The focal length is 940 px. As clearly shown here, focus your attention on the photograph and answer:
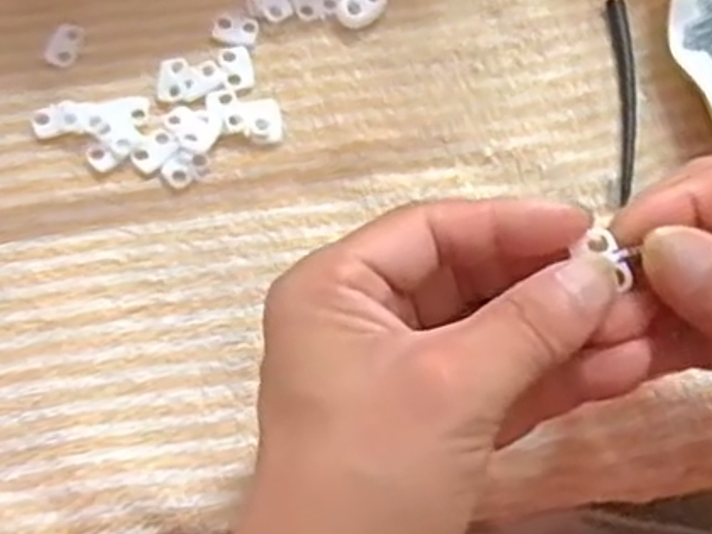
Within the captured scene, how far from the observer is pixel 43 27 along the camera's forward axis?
0.357 m

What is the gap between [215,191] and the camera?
1.139 ft

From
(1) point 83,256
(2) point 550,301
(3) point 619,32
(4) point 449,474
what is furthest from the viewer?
(3) point 619,32

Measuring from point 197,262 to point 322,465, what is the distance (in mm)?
130

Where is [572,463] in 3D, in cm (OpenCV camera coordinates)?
(6.9, 6.3, 33.4)

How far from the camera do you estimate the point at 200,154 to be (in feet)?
1.144

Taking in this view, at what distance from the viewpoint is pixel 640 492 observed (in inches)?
13.50

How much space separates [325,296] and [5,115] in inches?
6.51

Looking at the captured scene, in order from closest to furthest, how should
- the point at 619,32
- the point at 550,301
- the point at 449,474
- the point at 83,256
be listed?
1. the point at 449,474
2. the point at 550,301
3. the point at 83,256
4. the point at 619,32

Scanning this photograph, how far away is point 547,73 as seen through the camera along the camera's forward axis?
37.7 centimetres

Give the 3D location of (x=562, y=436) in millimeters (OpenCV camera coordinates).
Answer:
(66, 54, 332)

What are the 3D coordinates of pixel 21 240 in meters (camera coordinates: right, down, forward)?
(-0.122, -0.009, 0.333)

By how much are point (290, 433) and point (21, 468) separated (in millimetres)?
120

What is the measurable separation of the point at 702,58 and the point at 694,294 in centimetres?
14.2

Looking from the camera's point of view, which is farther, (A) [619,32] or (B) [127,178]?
(A) [619,32]

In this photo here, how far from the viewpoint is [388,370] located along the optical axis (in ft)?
0.773

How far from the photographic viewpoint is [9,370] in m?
0.319

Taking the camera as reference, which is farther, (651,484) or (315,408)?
(651,484)

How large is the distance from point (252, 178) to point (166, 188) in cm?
3.3

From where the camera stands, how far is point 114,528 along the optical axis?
309 mm

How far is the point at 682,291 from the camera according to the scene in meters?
0.260

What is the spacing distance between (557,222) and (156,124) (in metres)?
0.158
